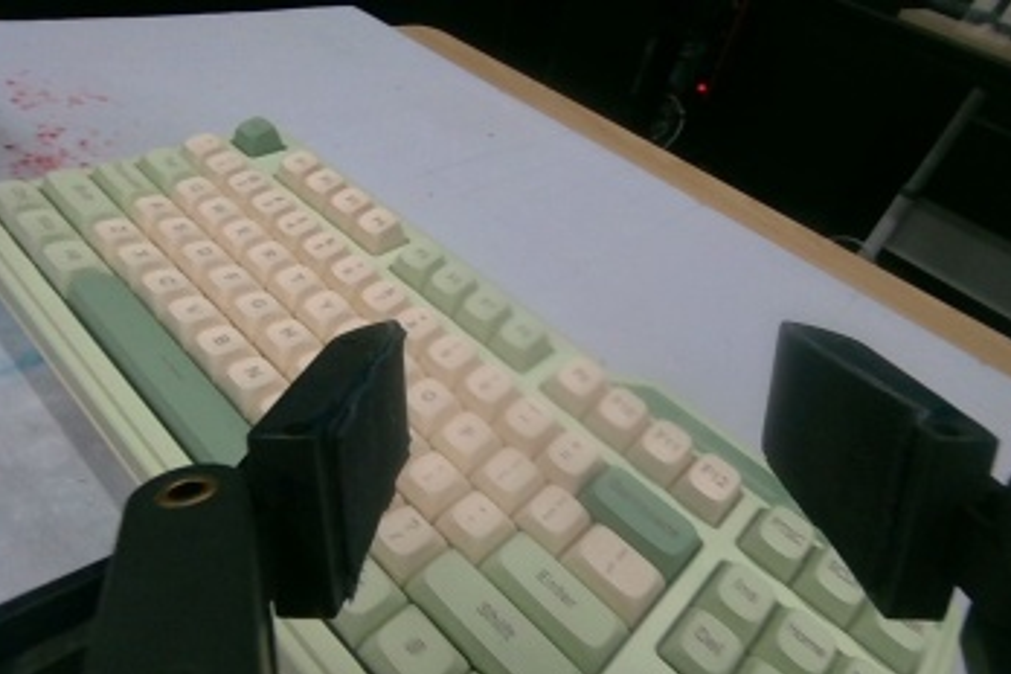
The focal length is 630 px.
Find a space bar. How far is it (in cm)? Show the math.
Position in the image: (204, 425)
Endpoints: (136, 387), (180, 350)
Apparent span = sqrt((180 - 136)**2 + (387 - 350)**2) = 57 px
Real span ~ 1.7 cm
Depth = focal length * real span / apparent span = 630 * 1.7 / 57 = 18.8 cm
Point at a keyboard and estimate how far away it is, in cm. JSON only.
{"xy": [602, 562], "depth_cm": 17.9}
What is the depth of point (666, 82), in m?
1.82
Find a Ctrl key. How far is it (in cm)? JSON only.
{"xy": [416, 660], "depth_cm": 15.0}
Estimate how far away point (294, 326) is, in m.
0.22
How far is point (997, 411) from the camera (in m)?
0.34
